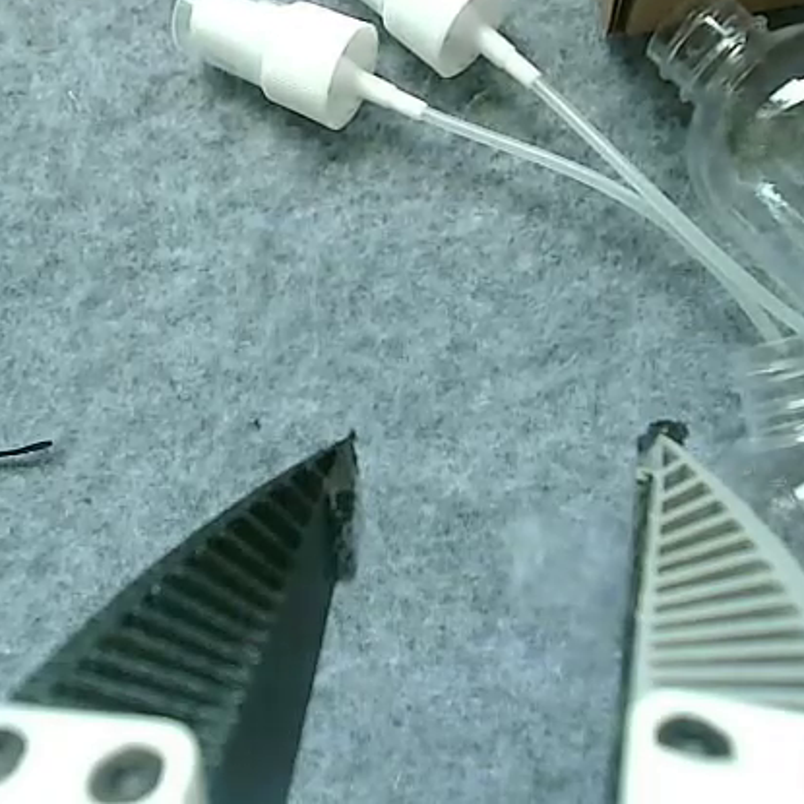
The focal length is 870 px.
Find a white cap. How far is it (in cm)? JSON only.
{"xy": [307, 53], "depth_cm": 17.9}
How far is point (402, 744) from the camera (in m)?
0.181
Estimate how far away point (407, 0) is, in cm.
17.9
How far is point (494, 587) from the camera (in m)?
0.181
